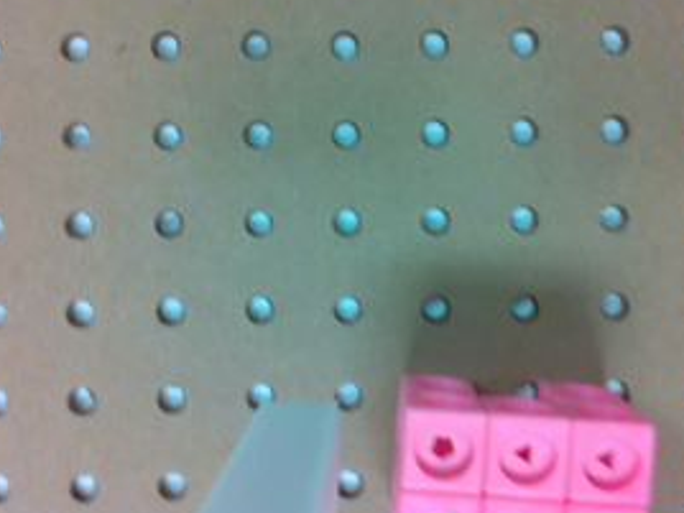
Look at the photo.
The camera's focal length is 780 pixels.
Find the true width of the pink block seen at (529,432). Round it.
~2 centimetres

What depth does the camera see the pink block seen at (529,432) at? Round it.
~19 centimetres

